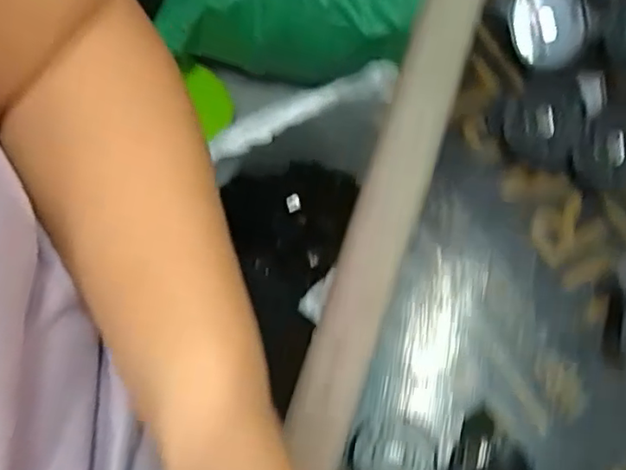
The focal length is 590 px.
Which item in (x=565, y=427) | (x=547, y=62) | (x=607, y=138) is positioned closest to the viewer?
(x=565, y=427)

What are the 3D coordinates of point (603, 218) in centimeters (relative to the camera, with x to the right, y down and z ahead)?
(15.8, -0.8, 30.9)

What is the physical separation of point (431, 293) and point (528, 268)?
0.178 ft

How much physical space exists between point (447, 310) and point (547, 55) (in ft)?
0.525

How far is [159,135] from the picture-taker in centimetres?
28.2

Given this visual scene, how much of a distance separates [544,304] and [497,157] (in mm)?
87

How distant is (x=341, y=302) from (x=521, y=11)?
192 mm

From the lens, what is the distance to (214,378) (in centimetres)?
22.4

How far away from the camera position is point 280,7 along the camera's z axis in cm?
105.9

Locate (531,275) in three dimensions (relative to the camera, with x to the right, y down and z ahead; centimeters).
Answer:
(11.7, 2.2, 30.3)

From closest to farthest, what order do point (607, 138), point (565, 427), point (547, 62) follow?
point (565, 427)
point (607, 138)
point (547, 62)

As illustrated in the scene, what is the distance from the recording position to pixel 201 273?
0.260 meters

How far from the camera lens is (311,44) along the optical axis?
110.0 centimetres

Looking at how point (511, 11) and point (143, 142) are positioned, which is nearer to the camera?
point (143, 142)

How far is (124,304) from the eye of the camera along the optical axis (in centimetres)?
25.4

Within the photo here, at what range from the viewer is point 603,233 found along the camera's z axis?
0.307 meters

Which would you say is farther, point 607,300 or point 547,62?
point 547,62

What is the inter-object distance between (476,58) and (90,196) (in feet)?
0.754

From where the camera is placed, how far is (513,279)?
303mm

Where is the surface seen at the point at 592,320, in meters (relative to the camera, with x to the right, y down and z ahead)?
(0.147, 0.045, 0.291)

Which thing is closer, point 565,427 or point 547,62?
point 565,427

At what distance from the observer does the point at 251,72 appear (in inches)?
49.17

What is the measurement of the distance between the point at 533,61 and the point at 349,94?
167 millimetres
